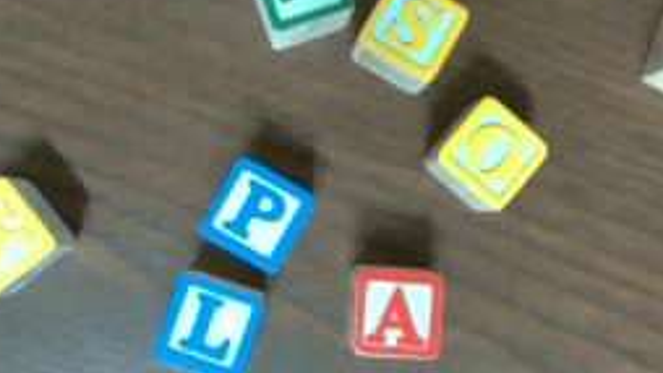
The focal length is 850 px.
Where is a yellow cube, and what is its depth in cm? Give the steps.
Pixel: (486, 155)
Edge pixels: (457, 192), (518, 120)
Size in pixels = sqrt((518 - 457)^2 + (192 - 120)^2) = 94 px
Real size: about 3.3 cm
Depth = focal length * real size / size in pixels = 850 * 3.3 / 94 = 29.8 cm
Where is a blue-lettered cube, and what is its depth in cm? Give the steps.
Pixel: (257, 220)
Edge pixels: (237, 254), (281, 174)
Size in pixels = sqrt((281 - 237)^2 + (254 - 174)^2) = 91 px
Real size: about 3.1 cm
Depth = focal length * real size / size in pixels = 850 * 3.1 / 91 = 29.0 cm
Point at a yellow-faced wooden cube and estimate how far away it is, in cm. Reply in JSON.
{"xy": [1, 238], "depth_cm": 27.9}
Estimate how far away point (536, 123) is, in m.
0.327
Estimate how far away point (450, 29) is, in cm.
29.5
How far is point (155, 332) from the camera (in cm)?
31.1
